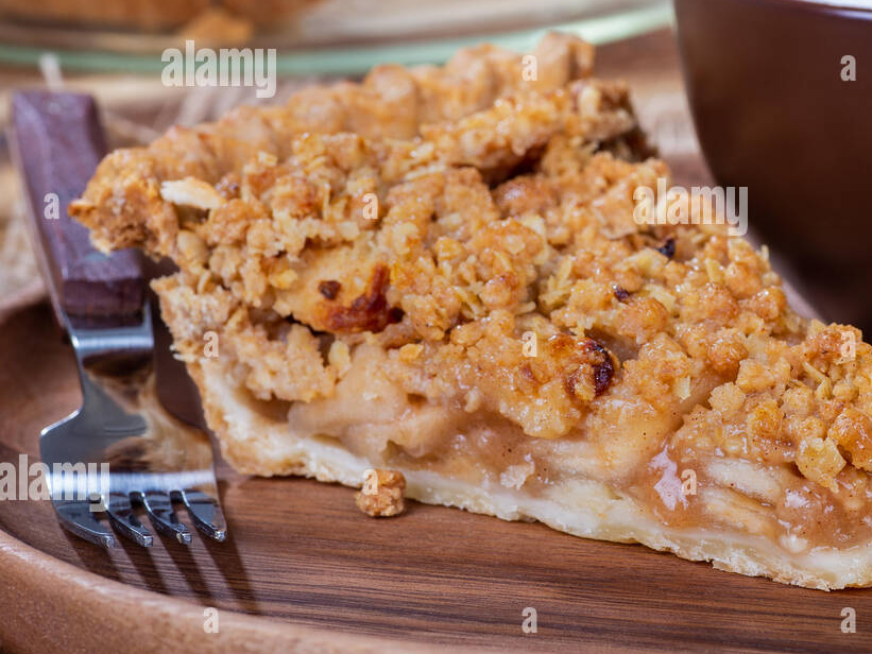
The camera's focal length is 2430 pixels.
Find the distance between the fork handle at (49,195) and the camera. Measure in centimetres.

around 39.1 cm

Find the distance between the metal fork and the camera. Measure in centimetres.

around 37.8 cm

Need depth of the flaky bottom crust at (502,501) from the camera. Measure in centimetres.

around 35.5 cm

